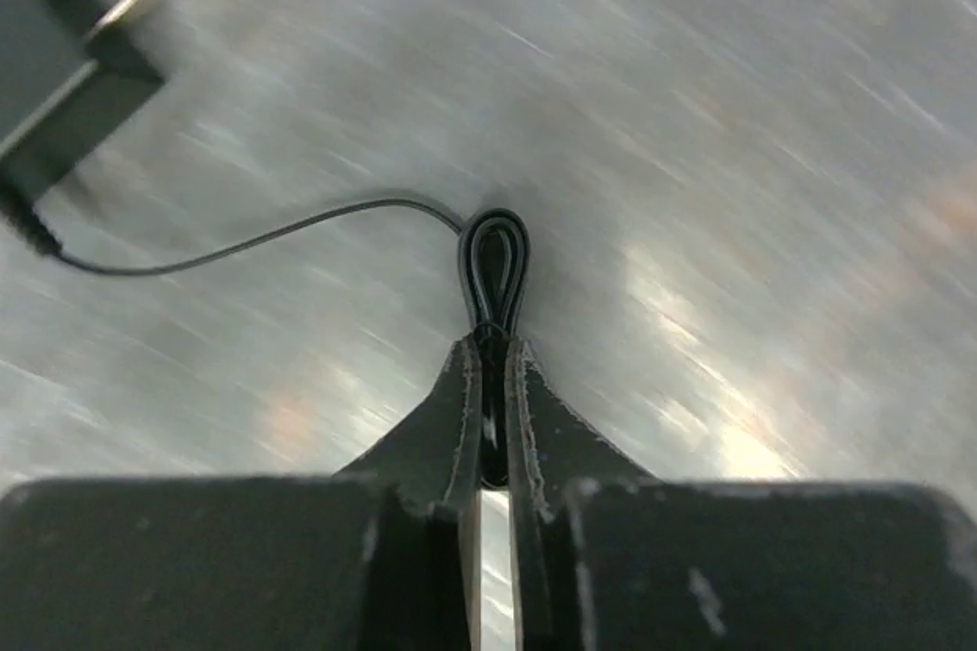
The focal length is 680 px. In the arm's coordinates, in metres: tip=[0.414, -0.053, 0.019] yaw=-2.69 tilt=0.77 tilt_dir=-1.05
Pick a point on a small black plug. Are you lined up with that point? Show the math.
Small black plug: pixel (2, 72)
Spot straight below the gripper: (502, 344)
Error right in the image ≈ -0.099 m
Error up in the image ≈ 0.060 m
Image right, in the arm's axes = (cos(yaw), sin(yaw)) = (cos(-2.69), sin(-2.69)) = (-0.900, -0.436)
Image up, in the arm's axes = (-sin(yaw), cos(yaw)) = (0.436, -0.900)
Move = error right × image right + error up × image up = -0.099 × (-0.900, -0.436) + 0.060 × (0.436, -0.900) = (0.115, -0.011) m
Goal = tip + move = (0.414, -0.053) + (0.115, -0.011) = (0.529, -0.064) m
Distance to move = √(0.115² + (-0.011)²) = 0.116 m
Lined up (within 0.02 m)? 0.116 ≥ 0.02, so no
